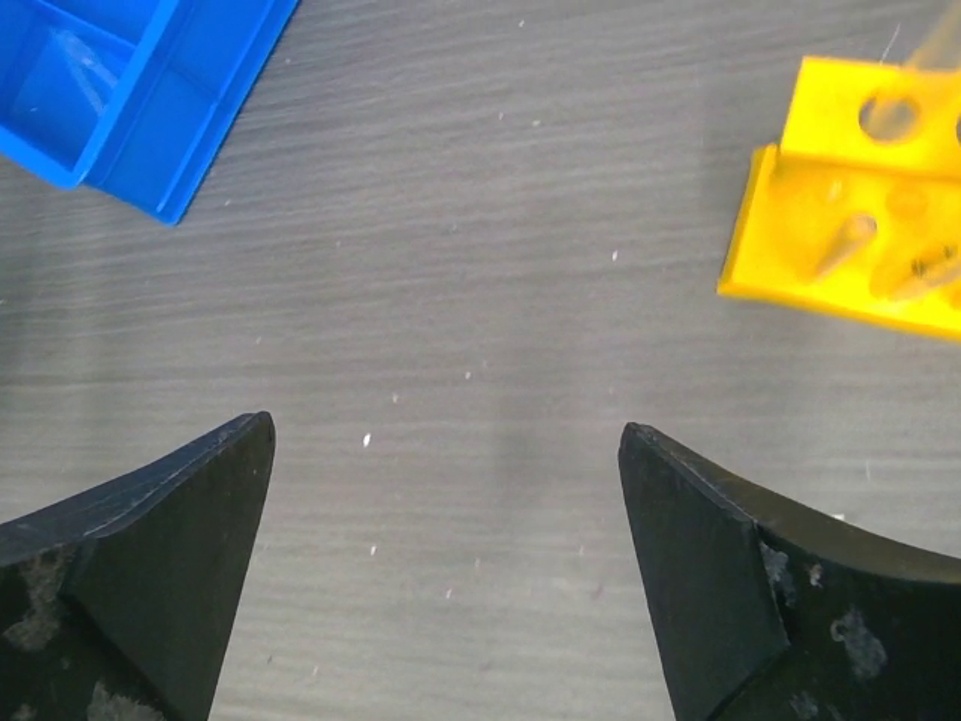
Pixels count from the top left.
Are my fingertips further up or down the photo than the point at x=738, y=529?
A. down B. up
B. up
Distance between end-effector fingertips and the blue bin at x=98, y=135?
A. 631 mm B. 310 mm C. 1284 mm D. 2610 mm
B. 310 mm
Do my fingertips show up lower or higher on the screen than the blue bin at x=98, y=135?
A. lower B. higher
A. lower
